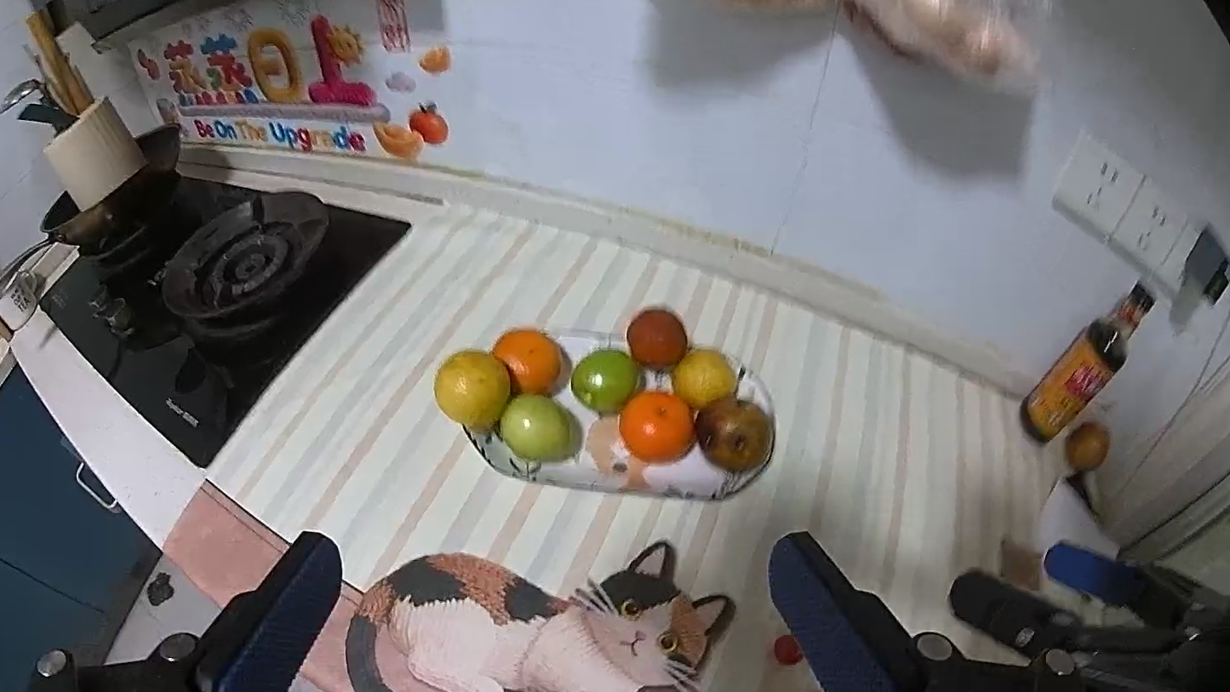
The yellow citrus fruit at (471, 382) — how wide is it in reality? Tell me briefly.

6.0 centimetres

What's the straight distance from the yellow citrus fruit at (471, 382) over to the fruit plate at (603, 466)? Tell me briefly.

~13.3 centimetres

Is the black gas stove nearer the camera than the yellow citrus fruit at (471, 382), or is it the reverse? Tell me briefly.

The yellow citrus fruit.

